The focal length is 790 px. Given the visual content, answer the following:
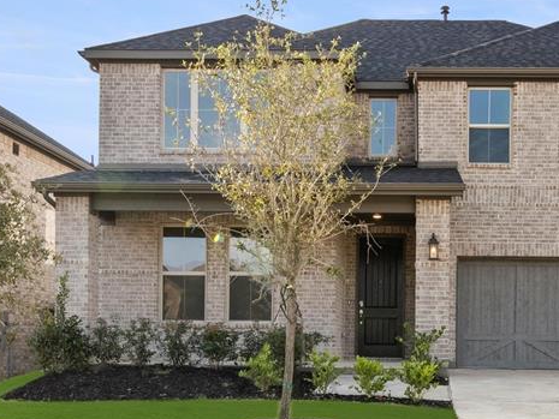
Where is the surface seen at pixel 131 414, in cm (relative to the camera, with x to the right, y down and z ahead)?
(-195, 275, 1083)

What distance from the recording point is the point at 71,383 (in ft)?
43.0

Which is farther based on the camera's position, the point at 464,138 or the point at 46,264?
the point at 46,264

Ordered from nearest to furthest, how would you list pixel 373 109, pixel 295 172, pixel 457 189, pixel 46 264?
pixel 295 172 → pixel 457 189 → pixel 373 109 → pixel 46 264

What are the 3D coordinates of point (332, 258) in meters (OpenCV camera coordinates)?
(1.04, 0.95, 15.20)

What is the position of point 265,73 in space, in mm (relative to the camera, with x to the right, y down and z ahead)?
(-162, -1673, 9765)

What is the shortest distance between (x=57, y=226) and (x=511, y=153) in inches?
341

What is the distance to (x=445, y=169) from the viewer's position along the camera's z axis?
49.2 ft

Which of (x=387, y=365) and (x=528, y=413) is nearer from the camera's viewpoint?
(x=528, y=413)

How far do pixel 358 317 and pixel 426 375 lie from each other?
475 centimetres

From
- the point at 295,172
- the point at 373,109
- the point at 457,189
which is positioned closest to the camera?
the point at 295,172

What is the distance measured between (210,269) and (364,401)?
17.8 feet

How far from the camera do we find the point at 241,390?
40.6ft

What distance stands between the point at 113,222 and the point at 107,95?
262cm

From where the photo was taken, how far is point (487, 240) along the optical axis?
49.0 ft

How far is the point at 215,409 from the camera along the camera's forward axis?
1099 centimetres

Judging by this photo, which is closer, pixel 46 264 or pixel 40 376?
pixel 40 376

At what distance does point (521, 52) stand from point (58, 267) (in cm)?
1047

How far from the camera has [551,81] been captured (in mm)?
14890

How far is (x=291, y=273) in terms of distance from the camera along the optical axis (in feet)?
31.1

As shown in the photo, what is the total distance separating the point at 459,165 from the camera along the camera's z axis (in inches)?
594

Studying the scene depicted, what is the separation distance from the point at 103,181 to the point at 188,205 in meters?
1.53

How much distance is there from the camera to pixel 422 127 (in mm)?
15203
